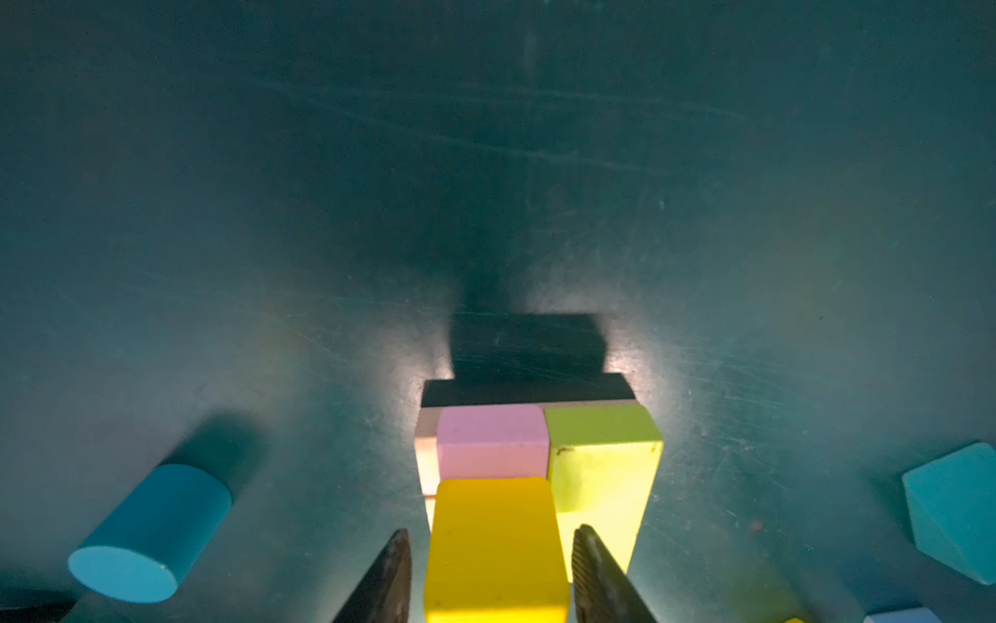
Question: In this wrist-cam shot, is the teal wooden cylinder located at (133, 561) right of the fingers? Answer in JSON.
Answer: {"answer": false}

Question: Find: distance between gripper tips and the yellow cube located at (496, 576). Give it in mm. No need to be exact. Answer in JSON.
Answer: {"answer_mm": 19}

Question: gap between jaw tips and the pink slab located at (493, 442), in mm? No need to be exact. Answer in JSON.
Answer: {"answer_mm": 27}

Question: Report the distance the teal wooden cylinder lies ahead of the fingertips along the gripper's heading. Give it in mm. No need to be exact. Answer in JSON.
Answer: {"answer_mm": 8}

